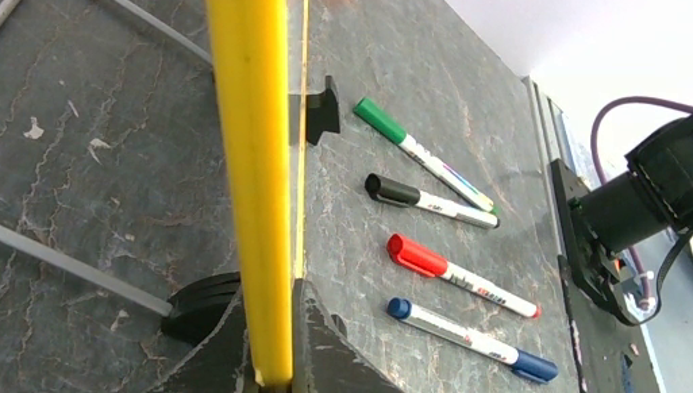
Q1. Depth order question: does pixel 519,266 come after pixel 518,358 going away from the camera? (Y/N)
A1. Y

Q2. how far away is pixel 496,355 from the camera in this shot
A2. 33.6 centimeters

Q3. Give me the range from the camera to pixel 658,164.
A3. 52.4 centimeters

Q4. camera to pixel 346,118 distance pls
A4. 38.2 centimeters

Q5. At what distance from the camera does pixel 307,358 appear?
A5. 8.9 centimeters

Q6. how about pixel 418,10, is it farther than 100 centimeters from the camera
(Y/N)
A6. N

